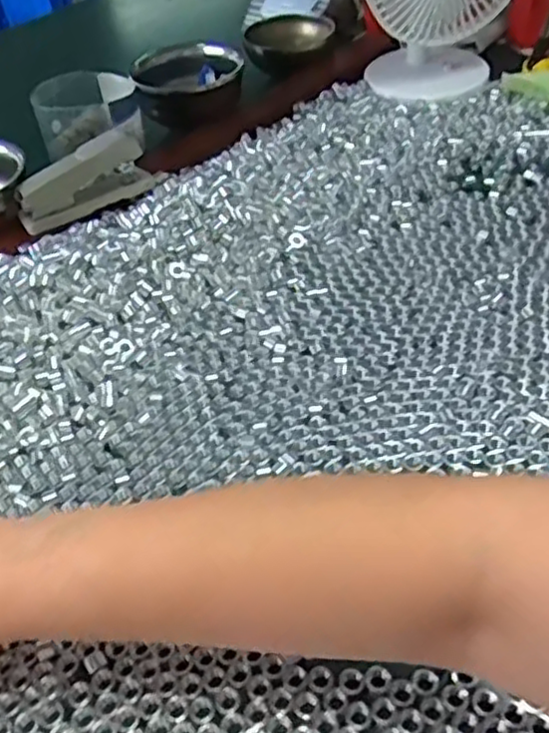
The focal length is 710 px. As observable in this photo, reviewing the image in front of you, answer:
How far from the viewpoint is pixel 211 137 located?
2.391ft

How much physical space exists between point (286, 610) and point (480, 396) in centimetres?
23.9

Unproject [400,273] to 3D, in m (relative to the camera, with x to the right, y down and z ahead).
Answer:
(0.097, -0.072, 0.554)

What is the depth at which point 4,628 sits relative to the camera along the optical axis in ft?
0.98

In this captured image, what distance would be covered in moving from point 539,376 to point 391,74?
0.50 m

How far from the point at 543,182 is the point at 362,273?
0.669 feet

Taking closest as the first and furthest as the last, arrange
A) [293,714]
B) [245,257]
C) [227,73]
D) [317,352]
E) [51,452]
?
[293,714]
[51,452]
[317,352]
[245,257]
[227,73]

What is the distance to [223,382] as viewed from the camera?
48.5 cm

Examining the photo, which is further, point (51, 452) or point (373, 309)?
point (373, 309)

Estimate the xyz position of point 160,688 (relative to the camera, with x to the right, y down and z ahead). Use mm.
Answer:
(-55, 155, 342)

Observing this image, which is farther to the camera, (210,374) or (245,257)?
(245,257)

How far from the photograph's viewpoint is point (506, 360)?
481 mm

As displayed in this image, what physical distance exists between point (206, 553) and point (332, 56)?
0.75 meters

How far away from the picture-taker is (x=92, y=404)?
471 mm

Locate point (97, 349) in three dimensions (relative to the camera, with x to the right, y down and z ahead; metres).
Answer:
(-0.127, -0.012, 0.500)

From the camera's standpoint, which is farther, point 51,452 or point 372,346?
point 372,346

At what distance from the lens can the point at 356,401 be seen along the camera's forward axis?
464 mm

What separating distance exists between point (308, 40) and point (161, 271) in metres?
0.47

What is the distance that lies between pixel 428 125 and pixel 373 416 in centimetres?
38.8

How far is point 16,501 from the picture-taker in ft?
1.39

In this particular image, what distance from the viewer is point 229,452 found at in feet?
1.45

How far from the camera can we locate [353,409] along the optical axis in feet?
1.51

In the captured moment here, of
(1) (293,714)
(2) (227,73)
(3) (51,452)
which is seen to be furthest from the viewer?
(2) (227,73)
